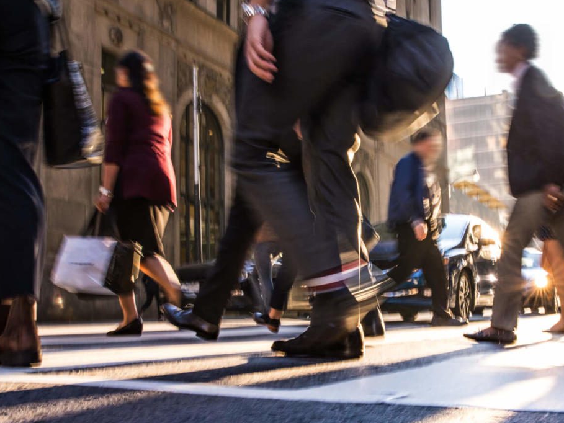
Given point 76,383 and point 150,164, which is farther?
point 150,164

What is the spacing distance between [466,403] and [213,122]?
18.0 m

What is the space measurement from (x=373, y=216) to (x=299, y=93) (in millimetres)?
27709

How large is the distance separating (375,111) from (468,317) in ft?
22.8

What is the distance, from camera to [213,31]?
64.3ft

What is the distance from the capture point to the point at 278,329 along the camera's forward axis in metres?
6.51

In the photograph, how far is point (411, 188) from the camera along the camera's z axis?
24.0 ft

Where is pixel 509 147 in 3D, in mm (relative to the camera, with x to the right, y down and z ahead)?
(1327, -376, 4650)

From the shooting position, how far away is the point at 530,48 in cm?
465

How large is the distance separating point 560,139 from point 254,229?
1882 mm

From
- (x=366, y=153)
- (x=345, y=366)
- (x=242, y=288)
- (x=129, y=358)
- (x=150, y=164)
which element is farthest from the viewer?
(x=366, y=153)

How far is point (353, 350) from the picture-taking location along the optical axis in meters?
3.06

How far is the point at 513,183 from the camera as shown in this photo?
4576 mm

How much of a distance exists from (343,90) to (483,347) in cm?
153

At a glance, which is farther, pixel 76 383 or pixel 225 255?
pixel 225 255

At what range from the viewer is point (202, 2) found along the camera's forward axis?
63.6 ft

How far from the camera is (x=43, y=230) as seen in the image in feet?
9.82

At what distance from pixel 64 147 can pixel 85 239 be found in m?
2.37

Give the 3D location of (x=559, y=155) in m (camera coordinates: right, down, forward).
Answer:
(1.57, -0.32, 4.46)

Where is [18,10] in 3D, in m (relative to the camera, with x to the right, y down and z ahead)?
(-0.89, -0.68, 2.94)

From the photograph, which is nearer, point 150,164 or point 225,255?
point 225,255

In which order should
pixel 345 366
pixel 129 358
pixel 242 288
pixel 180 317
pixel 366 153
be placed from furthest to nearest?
1. pixel 366 153
2. pixel 242 288
3. pixel 180 317
4. pixel 129 358
5. pixel 345 366

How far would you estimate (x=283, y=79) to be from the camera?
290 cm
